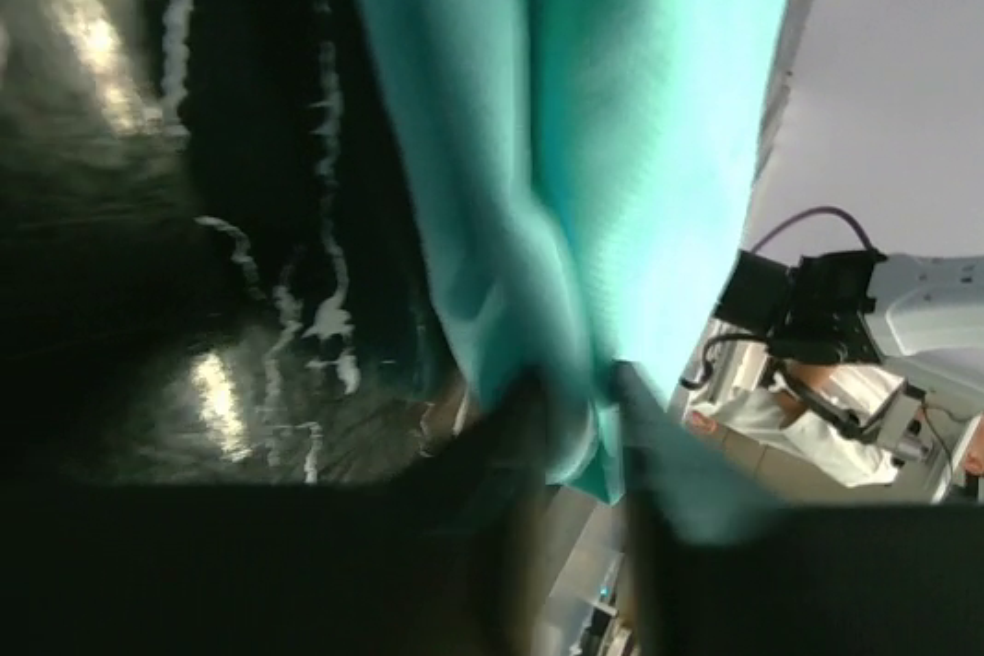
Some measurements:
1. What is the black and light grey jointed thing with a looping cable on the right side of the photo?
A robot arm
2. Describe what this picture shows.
A wrist camera view shows blurry dark gripper fingers at a hanging teal cloth, with a shiny black surface with white streaks on the left and a robot arm and a person in white in the background on the right.
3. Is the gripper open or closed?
Closed, or nearly closed
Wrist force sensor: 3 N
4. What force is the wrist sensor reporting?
3 N
